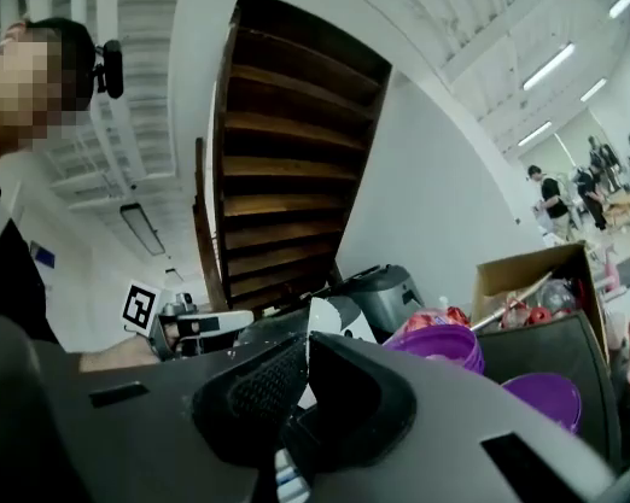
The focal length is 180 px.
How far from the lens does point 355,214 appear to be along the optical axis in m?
1.792

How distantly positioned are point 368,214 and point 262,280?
1.223m

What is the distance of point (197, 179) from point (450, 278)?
2.168 metres

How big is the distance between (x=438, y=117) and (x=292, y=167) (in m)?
1.175

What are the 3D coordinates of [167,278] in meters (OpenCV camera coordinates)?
(-3.329, 0.633, 3.406)

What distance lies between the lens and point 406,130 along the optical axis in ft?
3.994

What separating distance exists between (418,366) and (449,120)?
1641mm

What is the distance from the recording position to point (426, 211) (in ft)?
4.160

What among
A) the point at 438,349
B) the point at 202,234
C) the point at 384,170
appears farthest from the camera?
the point at 202,234

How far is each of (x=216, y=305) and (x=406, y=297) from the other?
156.2 centimetres

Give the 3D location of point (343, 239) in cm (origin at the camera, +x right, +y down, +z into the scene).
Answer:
(31.7, -13.4, 201.5)

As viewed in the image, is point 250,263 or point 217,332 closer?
point 217,332

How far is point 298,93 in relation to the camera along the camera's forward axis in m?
0.897

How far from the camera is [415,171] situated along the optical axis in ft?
4.123

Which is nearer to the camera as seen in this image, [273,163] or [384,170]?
[273,163]

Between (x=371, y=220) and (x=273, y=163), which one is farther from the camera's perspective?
(x=371, y=220)

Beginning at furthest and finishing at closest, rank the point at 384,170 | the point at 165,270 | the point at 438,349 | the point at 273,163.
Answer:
1. the point at 165,270
2. the point at 384,170
3. the point at 273,163
4. the point at 438,349

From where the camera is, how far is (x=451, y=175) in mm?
1068

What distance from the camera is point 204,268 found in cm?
156.3

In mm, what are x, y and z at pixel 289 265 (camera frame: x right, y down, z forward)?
(-276, 156, 1925)

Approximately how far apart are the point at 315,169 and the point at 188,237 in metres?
2.493

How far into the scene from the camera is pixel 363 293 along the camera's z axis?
117.4 centimetres

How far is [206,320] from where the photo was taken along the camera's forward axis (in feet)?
0.670
